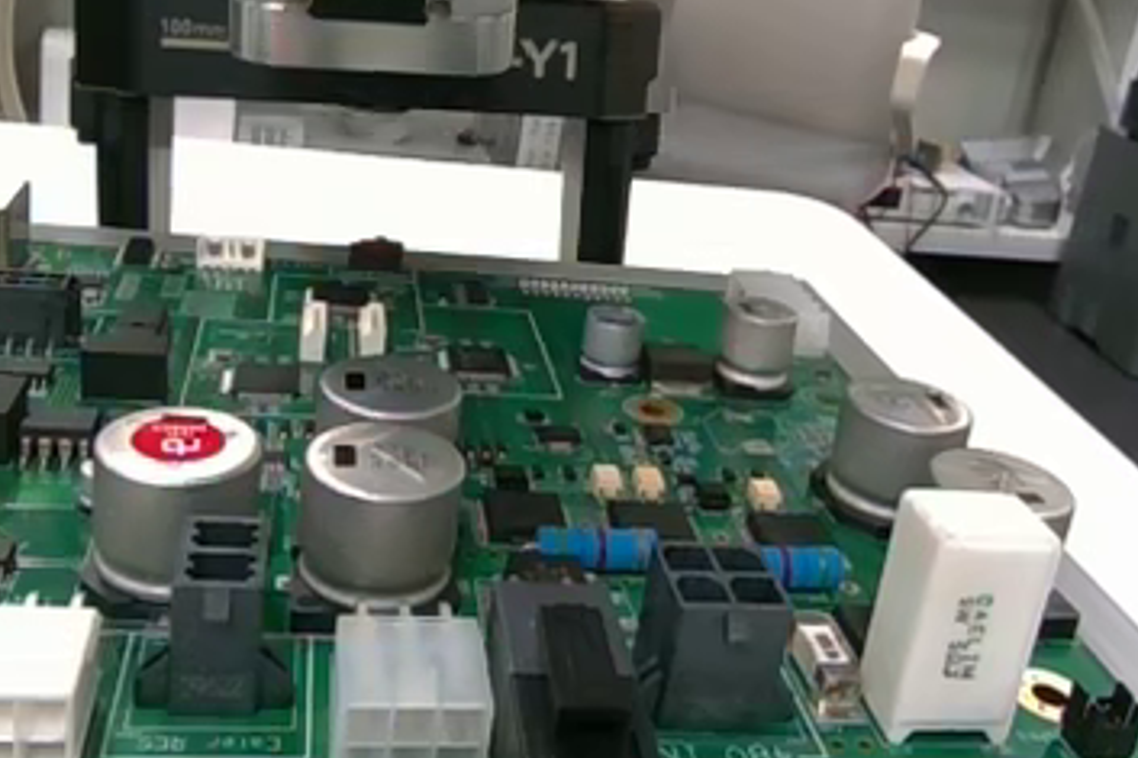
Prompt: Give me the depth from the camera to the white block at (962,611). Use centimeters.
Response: 12.6 cm.

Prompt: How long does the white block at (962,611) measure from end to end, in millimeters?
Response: 26 mm.

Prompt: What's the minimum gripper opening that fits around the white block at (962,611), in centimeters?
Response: 1.6 cm.

